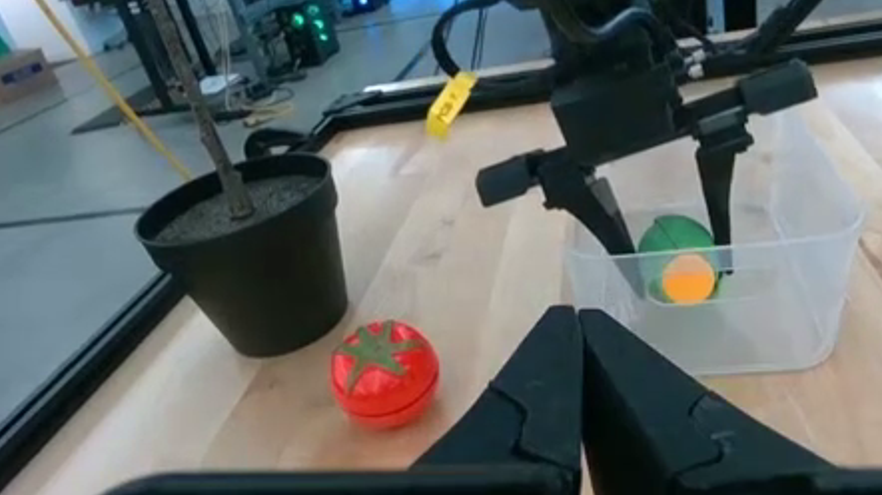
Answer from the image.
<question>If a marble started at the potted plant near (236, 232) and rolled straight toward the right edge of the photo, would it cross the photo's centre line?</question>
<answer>yes</answer>
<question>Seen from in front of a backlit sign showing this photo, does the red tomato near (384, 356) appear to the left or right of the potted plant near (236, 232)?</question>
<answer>right</answer>
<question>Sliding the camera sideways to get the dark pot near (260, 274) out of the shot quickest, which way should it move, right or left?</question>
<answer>right</answer>
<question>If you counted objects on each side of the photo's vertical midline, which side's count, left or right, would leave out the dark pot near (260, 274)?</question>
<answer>right</answer>
